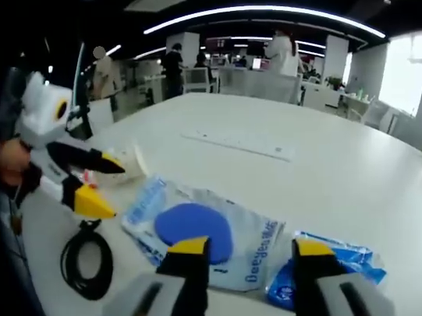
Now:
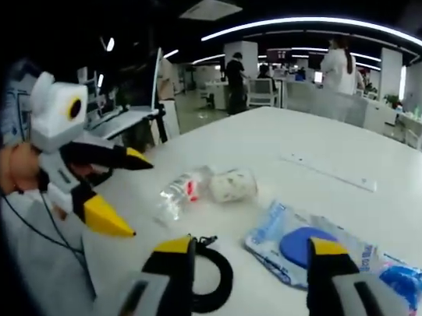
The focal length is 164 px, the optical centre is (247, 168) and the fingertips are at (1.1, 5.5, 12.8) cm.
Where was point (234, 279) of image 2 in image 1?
[113, 264]
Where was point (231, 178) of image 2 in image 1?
[116, 157]
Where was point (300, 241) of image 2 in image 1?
[179, 220]
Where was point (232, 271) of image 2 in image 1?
[112, 255]
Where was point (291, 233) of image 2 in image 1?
[167, 210]
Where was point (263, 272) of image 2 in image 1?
[137, 255]
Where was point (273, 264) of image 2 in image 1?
[146, 246]
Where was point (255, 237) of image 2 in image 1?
[131, 216]
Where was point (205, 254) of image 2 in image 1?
[93, 238]
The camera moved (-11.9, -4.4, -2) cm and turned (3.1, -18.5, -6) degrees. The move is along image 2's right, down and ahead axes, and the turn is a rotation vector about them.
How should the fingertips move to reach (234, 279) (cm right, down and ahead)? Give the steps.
In image 1: (113, 264)
Lens distortion: too large to triangulate
Depth by eye ≈ 19.5 cm
Right of the camera ≈ -1.9 cm
Down from the camera ≈ 15.9 cm
Offset = (right, down, depth) − fingertips = (-1.9, 15.9, 19.5) − (1.1, 5.5, 12.8) = (-3.0, 10.4, 6.7) cm
Between the fingers? no
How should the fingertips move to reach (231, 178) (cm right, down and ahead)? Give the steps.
In image 1: (116, 157)
Lens distortion: too large to triangulate
Depth by eye ≈ 30.7 cm
Right of the camera = (x − centre x) × depth / focal length = (231 − 247) × 30.7 / 164 = -3.0 cm
Down from the camera = (y − centre y) × depth / focal length = (178 − 168) × 30.7 / 164 = 1.9 cm
Offset = (right, down, depth) − fingertips = (-3.0, 1.9, 30.7) − (1.1, 5.5, 12.8) = (-4.1, -3.6, 17.9) cm
Between the fingers? no
